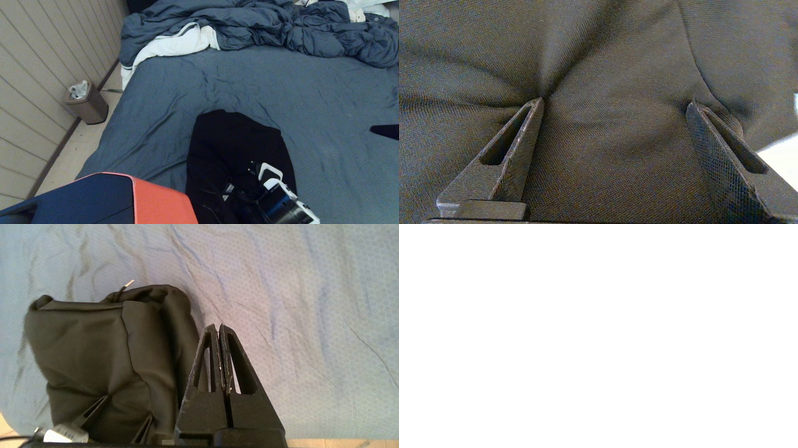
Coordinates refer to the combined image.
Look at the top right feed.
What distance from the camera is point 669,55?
0.127 metres

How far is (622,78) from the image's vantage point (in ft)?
0.403

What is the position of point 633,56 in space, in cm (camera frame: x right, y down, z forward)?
(2.1, -3.6, 12.6)

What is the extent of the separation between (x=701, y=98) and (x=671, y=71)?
29mm

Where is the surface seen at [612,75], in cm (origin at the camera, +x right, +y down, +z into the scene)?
(0.8, -2.4, 12.3)

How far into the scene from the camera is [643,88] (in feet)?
0.416

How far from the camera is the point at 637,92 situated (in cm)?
12.6

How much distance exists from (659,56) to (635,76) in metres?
0.021

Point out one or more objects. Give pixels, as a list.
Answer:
- garment [610,62]

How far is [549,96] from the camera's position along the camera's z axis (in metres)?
0.122

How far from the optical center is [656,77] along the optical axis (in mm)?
126

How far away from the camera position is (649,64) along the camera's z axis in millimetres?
126

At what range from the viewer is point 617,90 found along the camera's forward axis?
4.83 inches
